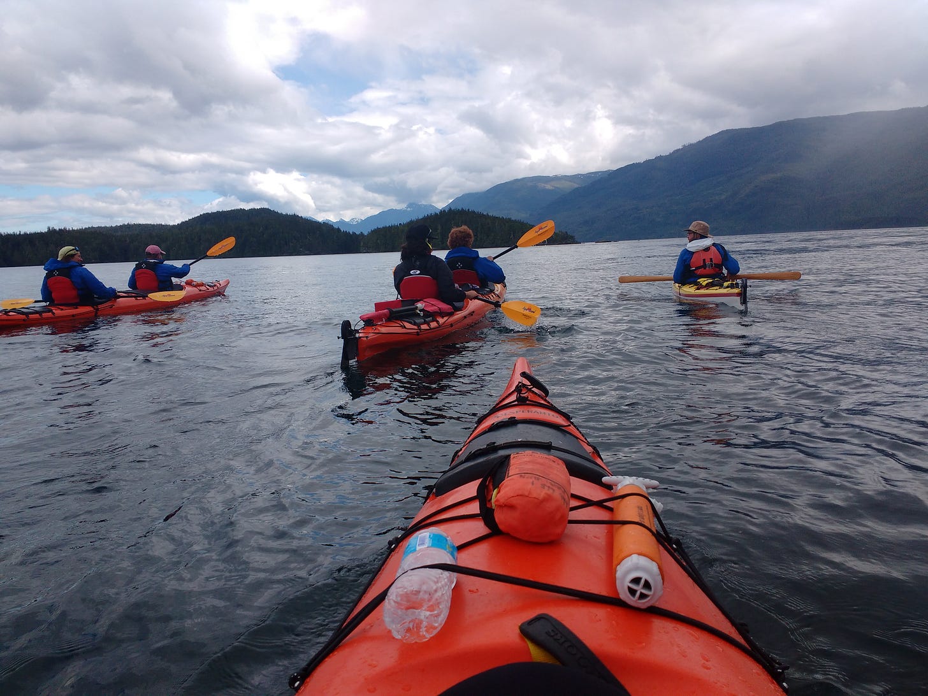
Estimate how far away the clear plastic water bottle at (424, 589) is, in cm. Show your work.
Endpoints: (445, 532), (403, 641)
Real size ≈ 38.0 cm
Size in the image = √((445 − 403)² + (641 − 532)²) = 117 px
Focal length ≈ 510 px
Depth = focal length × real size / size in the image = 510 × 38.0 / 117 = 165.6 cm
